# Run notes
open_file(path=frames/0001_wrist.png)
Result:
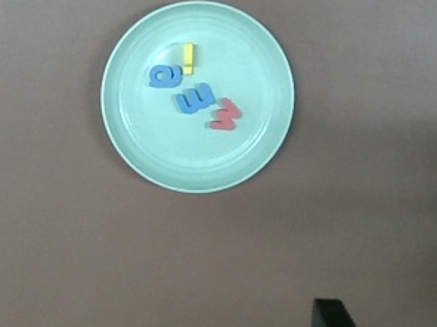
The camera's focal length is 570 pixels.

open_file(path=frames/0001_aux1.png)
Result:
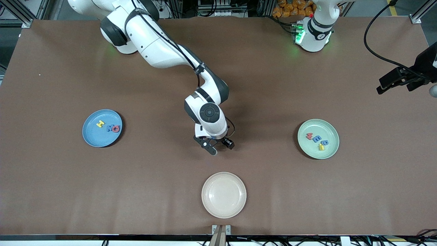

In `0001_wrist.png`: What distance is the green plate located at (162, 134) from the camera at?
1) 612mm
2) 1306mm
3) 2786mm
1)
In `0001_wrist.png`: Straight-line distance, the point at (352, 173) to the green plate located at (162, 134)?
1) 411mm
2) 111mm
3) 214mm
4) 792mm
3)
